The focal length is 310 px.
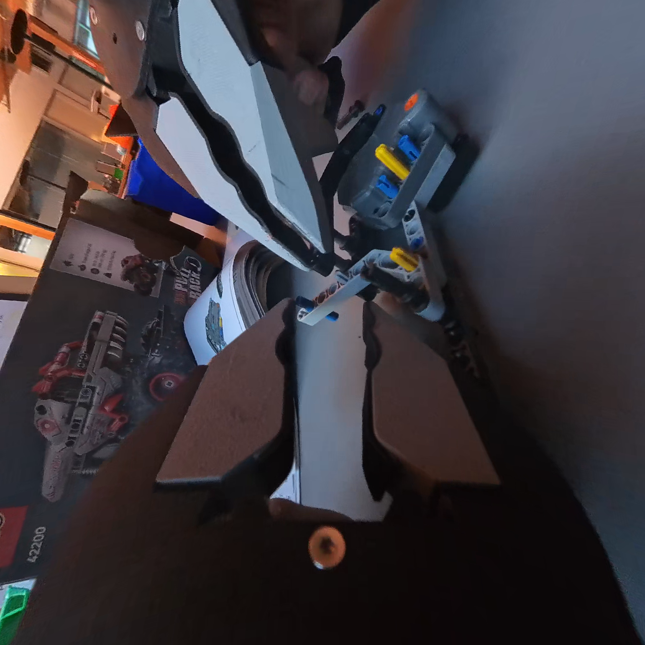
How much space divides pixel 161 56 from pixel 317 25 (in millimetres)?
89

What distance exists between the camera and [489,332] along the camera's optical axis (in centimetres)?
11.1

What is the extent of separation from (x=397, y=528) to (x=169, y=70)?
0.627 ft

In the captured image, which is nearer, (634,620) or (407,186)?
(634,620)

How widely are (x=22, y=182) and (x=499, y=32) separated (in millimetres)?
6932

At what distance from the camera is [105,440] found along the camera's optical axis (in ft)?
0.729

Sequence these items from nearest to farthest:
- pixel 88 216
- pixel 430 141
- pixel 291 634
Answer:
1. pixel 291 634
2. pixel 430 141
3. pixel 88 216

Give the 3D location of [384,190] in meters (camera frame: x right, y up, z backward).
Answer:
(0.025, 0.051, -0.122)

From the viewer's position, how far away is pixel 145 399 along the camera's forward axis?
0.250 m

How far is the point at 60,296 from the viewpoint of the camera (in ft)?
0.798

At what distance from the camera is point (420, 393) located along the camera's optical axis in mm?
83

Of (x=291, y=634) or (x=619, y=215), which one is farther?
(x=619, y=215)

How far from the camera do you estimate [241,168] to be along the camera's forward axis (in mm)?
138

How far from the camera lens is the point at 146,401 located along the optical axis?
25.0 centimetres

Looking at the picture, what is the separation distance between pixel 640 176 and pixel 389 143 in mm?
81

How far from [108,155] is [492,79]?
6.531 m

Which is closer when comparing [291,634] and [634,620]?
[291,634]

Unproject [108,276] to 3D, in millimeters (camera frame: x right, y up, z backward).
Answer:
(-182, 38, -271)

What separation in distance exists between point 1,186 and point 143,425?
6.887 metres

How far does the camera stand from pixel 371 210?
0.429 feet

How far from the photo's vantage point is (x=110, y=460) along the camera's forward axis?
6.8 centimetres

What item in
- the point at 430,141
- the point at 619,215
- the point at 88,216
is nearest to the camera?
the point at 619,215

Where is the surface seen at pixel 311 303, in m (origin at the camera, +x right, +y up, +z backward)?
(-0.005, 0.008, -0.148)
